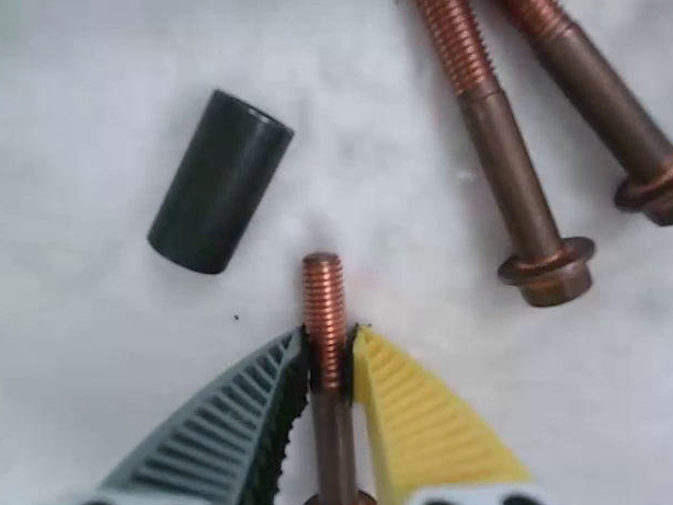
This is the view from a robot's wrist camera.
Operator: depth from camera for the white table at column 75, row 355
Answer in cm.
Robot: 12.4 cm
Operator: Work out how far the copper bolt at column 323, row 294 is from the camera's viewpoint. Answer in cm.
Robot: 11.4 cm
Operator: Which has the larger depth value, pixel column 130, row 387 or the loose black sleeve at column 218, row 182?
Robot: pixel column 130, row 387
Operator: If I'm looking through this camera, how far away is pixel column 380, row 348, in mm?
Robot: 114 mm
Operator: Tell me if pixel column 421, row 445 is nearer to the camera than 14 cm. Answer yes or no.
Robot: yes
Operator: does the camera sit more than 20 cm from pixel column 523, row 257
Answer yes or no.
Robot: no
